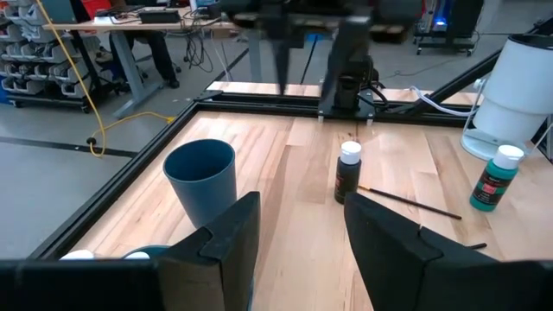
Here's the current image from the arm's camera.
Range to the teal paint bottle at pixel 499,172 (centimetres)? 36.9 cm.
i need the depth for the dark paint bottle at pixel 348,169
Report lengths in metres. Roughly 0.391 m.
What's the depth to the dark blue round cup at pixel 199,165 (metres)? Roughly 0.376 m.
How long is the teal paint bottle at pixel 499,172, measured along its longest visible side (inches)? 3.9 in or so.
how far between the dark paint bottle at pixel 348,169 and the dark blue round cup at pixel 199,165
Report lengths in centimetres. They're about 20.5 cm apart.
